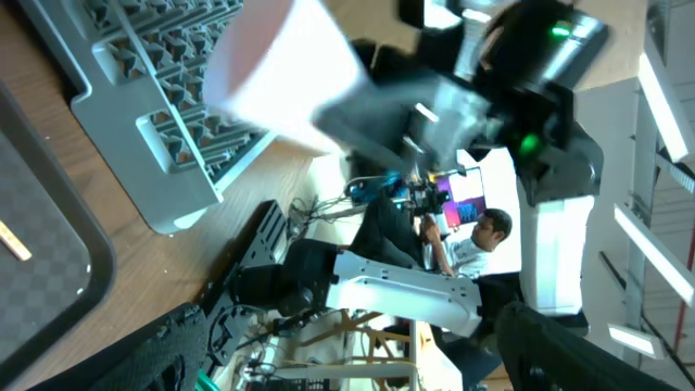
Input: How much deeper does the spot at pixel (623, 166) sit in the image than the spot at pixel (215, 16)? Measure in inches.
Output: around 108.4 inches
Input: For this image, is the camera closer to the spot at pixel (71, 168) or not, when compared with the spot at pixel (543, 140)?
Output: no
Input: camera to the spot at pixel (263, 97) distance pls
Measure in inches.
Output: around 7.0 inches
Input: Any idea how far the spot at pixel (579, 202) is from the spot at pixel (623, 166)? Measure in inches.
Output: around 151.2 inches
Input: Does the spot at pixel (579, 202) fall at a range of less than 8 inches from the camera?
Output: no
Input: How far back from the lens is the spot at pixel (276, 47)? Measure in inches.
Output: around 6.5 inches
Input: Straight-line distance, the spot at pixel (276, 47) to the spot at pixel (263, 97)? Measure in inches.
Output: around 1.0 inches
